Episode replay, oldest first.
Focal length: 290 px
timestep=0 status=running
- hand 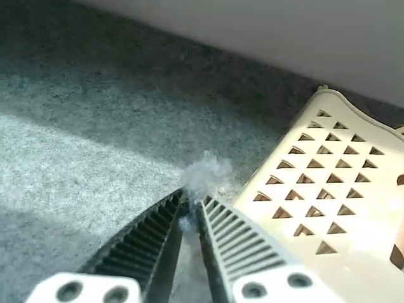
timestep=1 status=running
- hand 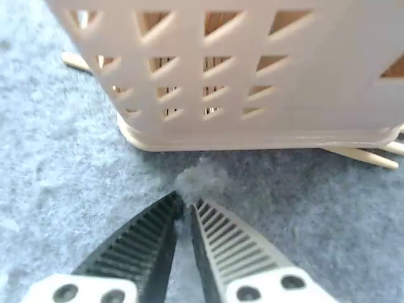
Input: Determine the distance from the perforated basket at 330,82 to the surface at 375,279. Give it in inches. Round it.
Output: 5
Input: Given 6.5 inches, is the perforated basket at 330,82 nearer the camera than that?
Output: yes
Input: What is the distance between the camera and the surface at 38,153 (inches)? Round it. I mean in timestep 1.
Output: 6
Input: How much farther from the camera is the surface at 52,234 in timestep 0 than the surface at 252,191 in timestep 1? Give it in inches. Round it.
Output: 2
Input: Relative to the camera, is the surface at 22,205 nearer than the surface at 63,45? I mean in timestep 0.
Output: yes
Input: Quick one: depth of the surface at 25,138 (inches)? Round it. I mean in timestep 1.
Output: 6
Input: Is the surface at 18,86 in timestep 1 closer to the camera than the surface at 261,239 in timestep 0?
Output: no
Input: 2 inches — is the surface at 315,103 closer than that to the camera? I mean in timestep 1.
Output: no
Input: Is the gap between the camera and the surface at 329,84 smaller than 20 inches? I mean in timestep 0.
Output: yes
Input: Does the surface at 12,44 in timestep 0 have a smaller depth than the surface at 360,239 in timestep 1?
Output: no
